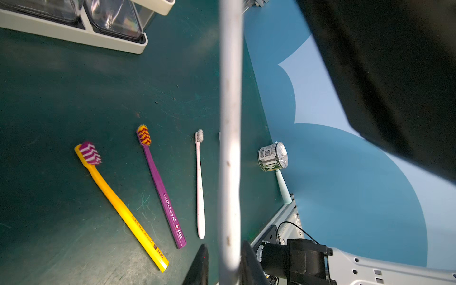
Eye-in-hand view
### How wide does the tin can seen at <273, 156> measure? (in centimetres) Tell me briefly.
The tin can seen at <273, 156> measures 8.7 cm across.

### Depth-wise, which is further back, the white toothbrush seen at <198, 135> or the pink-handled brush seen at <141, 133>? Use a full sentence.
Between the white toothbrush seen at <198, 135> and the pink-handled brush seen at <141, 133>, the more distant from the lens is the white toothbrush.

